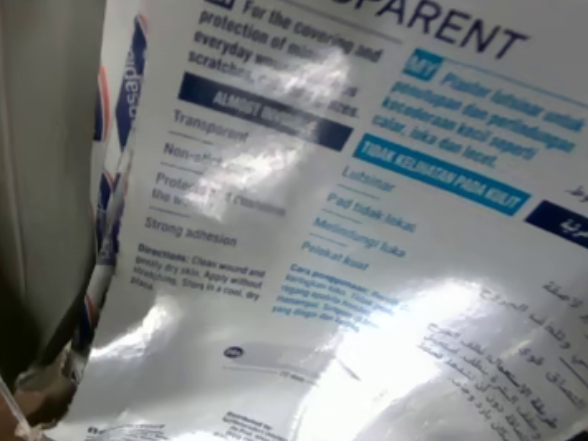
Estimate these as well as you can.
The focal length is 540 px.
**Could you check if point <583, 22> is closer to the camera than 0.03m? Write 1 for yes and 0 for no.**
0

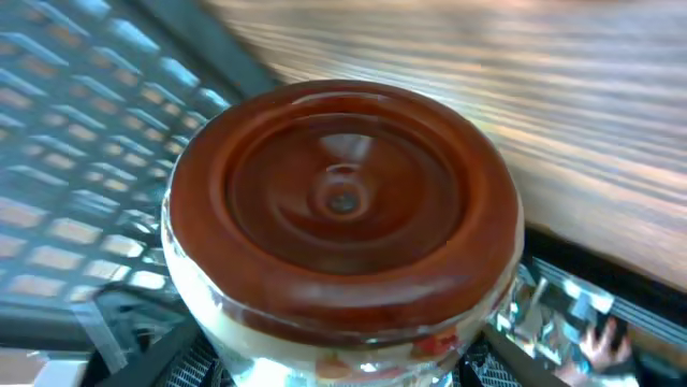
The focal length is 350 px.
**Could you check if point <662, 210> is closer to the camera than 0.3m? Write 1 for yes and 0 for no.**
1

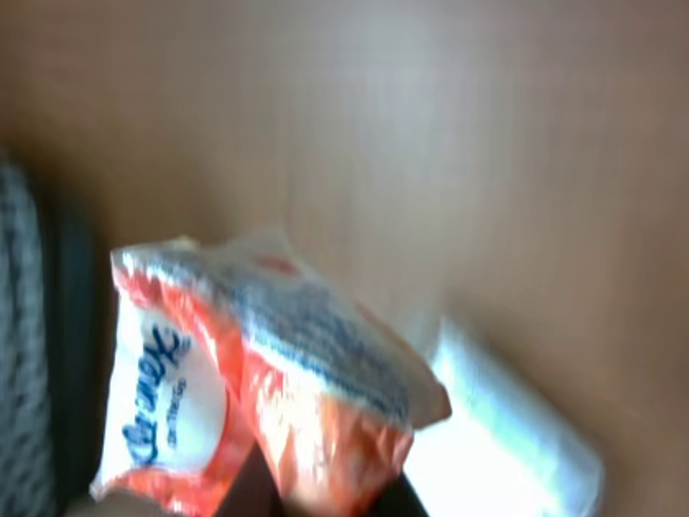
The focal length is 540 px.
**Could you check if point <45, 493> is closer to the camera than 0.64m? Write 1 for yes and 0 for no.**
1

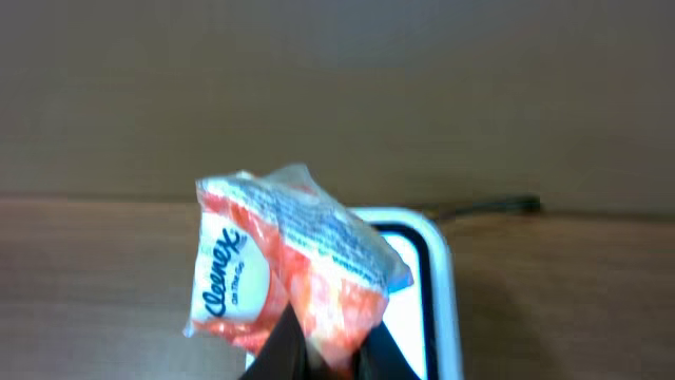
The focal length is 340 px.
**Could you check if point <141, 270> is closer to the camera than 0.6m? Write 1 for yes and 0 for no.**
1

